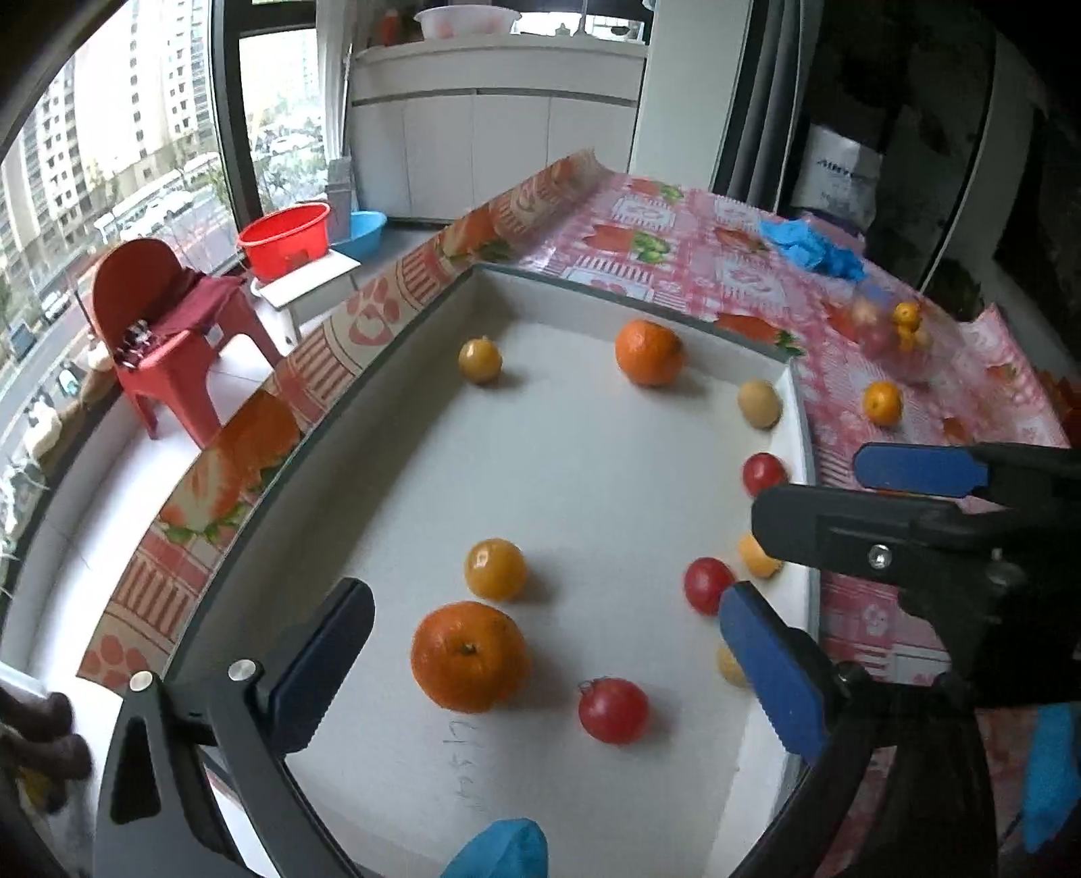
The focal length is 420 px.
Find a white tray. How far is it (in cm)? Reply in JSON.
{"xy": [379, 460], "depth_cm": 18.5}
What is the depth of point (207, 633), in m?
0.105
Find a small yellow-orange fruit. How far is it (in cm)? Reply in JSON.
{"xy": [494, 569], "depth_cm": 14.0}
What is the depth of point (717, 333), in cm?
22.4
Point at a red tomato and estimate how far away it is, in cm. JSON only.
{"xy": [613, 710], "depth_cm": 11.1}
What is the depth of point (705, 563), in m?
0.150
